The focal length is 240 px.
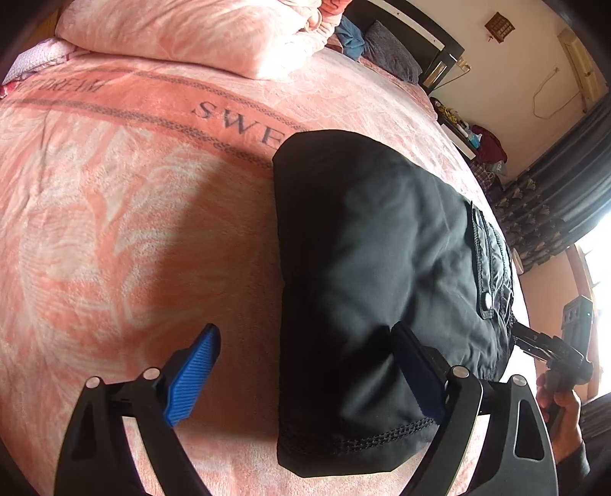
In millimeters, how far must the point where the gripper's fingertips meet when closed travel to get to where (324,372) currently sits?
34

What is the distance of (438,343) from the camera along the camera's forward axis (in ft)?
0.444

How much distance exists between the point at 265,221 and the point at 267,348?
0.107m

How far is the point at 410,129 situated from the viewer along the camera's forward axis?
0.550 meters

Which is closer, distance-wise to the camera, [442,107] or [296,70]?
[296,70]

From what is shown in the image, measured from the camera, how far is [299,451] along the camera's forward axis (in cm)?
9.2

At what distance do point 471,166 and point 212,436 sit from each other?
2230 millimetres

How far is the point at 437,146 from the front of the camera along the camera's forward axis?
24.20 inches

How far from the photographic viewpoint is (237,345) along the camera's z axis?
148 millimetres

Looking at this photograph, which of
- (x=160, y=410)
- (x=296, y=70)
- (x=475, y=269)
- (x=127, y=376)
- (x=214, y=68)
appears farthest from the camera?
(x=296, y=70)

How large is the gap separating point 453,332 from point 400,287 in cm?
6.3

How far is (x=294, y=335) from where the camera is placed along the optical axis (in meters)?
0.126

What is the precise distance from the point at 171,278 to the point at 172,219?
0.048 metres

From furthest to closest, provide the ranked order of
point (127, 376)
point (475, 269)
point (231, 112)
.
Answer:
point (231, 112), point (475, 269), point (127, 376)

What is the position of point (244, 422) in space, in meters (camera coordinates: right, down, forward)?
(-0.040, 0.110, 0.126)

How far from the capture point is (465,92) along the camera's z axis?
116.9 cm

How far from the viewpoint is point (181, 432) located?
104 millimetres

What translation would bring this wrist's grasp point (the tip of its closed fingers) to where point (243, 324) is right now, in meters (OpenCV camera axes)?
(-0.043, 0.011, 0.026)

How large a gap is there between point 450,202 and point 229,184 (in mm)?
223

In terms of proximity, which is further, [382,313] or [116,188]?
[116,188]

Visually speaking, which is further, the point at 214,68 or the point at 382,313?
the point at 214,68

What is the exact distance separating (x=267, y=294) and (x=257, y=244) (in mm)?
42

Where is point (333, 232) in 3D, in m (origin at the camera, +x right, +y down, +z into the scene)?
(0.017, -0.015, 0.137)

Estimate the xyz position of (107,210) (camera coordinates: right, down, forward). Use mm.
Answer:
(-160, -40, 137)

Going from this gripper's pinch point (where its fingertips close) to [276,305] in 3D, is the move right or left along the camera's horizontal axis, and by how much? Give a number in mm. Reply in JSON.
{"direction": "left", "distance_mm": 21}

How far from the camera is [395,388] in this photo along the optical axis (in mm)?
105

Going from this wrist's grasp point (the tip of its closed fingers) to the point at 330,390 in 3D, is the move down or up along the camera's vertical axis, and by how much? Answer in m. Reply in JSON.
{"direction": "down", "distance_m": 0.030}
